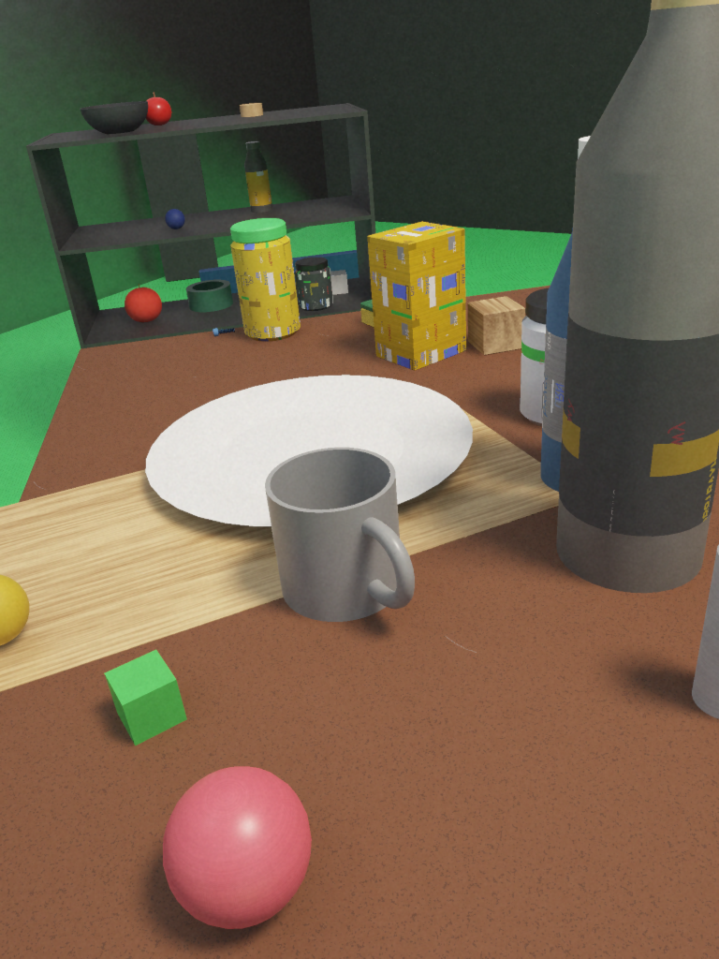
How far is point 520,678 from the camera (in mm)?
404

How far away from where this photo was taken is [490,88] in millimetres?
3868

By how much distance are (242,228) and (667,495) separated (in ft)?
1.908

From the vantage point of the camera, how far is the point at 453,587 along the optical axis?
1.554ft

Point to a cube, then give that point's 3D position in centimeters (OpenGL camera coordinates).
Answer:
(146, 697), at (-10.4, -10.6, -37.8)

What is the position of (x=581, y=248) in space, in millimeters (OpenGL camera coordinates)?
(112, 116, -390)

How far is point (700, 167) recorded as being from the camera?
34.0cm

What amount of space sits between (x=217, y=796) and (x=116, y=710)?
13.9 cm

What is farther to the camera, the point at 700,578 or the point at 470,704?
the point at 700,578

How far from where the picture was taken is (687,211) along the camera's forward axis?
1.144ft

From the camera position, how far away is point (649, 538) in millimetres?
436

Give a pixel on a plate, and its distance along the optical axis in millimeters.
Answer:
(294, 420), 691 millimeters

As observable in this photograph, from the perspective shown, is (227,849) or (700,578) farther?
(700,578)

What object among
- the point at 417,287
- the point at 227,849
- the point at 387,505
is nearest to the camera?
the point at 227,849

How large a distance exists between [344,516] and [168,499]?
19.5 cm

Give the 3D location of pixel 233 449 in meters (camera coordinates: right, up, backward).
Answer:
(-0.106, 0.026, -0.652)

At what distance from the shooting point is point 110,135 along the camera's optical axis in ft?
5.176

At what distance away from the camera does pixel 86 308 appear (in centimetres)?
179.7

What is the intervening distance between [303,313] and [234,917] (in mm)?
1603
